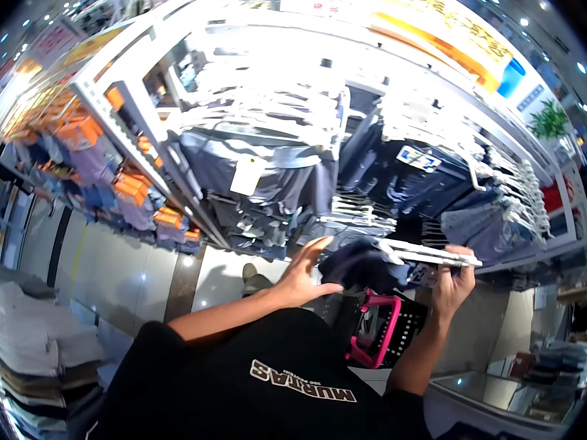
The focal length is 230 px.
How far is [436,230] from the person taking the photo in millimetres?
796

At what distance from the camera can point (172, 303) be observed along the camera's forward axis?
1.47 m

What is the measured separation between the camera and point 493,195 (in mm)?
416

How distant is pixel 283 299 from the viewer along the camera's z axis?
392 millimetres

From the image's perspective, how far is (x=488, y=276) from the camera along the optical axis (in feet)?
6.05

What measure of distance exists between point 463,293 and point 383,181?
0.36 meters

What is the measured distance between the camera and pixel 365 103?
1.595 ft

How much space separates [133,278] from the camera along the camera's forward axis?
1.52 m

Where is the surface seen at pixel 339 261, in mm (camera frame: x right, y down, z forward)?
(81, 73, 390)

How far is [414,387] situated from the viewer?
31.3 centimetres

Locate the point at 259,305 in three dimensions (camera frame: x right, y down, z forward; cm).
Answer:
(-6.2, 15.6, 38.4)

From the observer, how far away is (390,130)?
1.252ft

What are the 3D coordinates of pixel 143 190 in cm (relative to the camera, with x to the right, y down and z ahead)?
(-44.0, -9.5, 55.1)

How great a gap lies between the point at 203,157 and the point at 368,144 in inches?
13.86

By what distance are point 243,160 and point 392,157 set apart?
321 millimetres

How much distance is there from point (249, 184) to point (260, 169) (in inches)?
1.72
